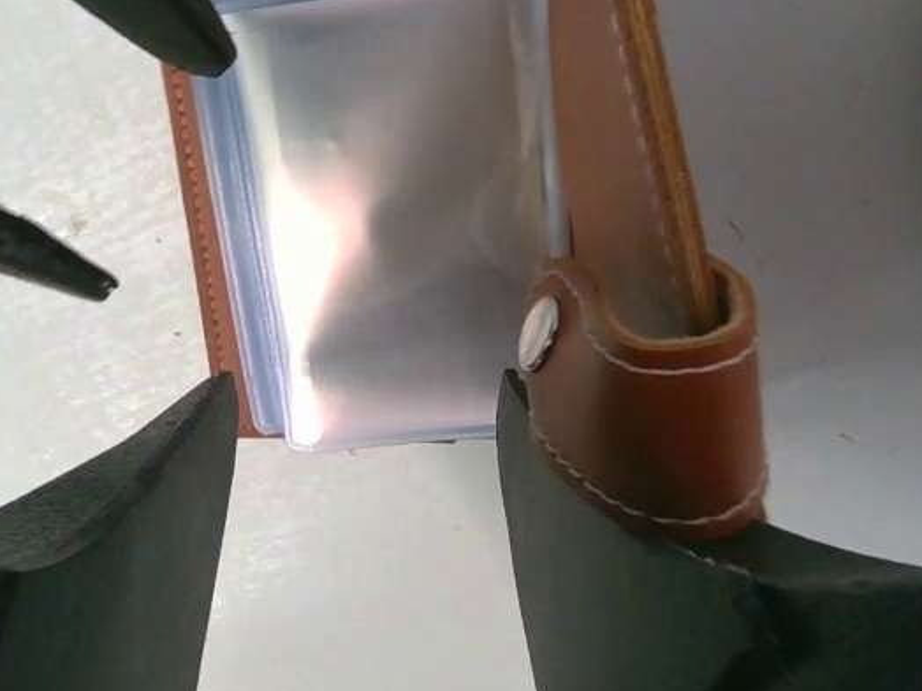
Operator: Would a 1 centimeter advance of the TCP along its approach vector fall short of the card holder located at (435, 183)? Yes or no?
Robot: Yes
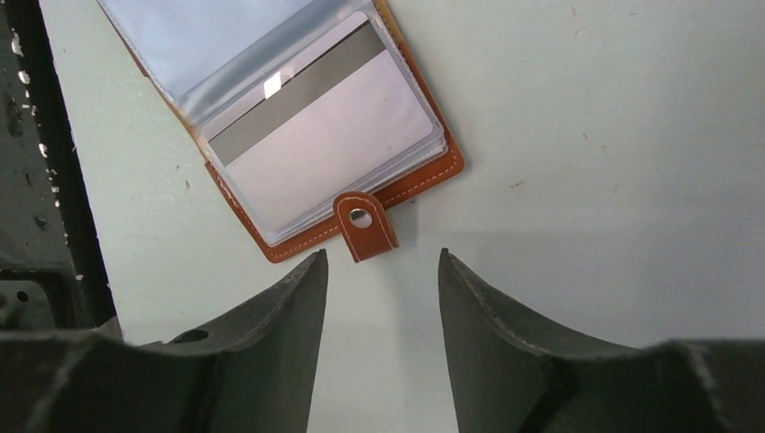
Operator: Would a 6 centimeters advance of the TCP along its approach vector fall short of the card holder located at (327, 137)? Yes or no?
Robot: No
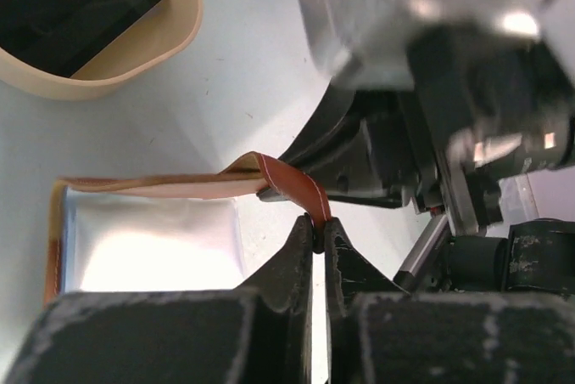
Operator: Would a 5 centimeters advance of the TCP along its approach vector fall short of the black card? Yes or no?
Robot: Yes
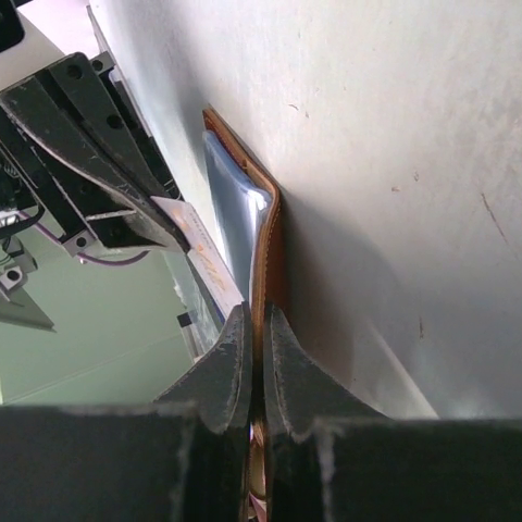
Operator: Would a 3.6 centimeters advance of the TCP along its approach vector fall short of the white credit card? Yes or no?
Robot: Yes
